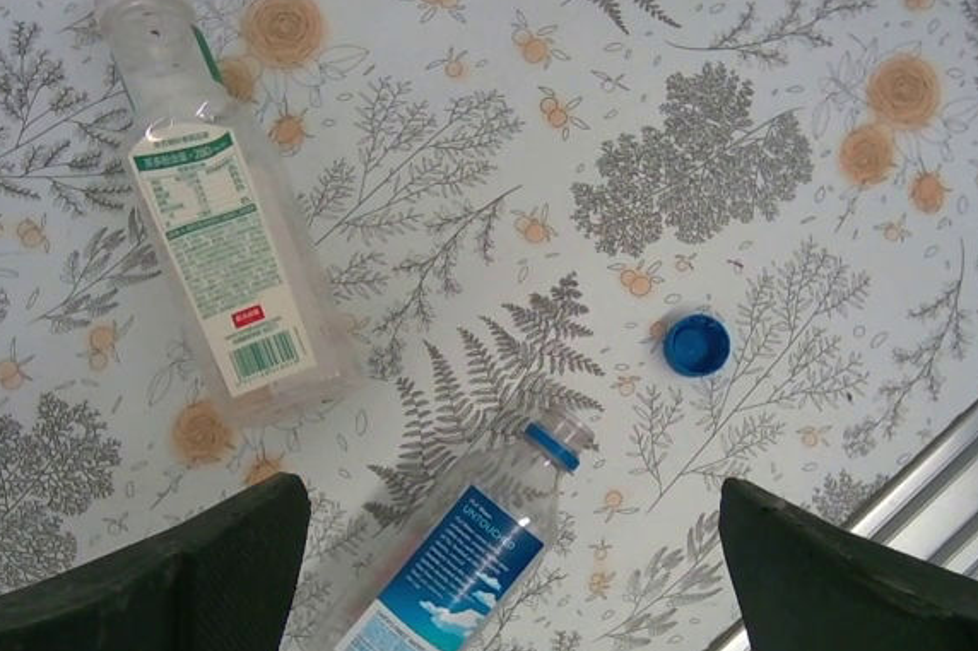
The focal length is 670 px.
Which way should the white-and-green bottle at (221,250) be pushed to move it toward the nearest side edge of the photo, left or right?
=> Left.
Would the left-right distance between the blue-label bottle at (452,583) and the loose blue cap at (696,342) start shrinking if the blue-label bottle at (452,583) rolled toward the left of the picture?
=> No.
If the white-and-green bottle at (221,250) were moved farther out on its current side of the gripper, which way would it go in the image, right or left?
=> Left.
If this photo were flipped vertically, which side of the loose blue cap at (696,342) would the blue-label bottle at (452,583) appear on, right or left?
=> Left.
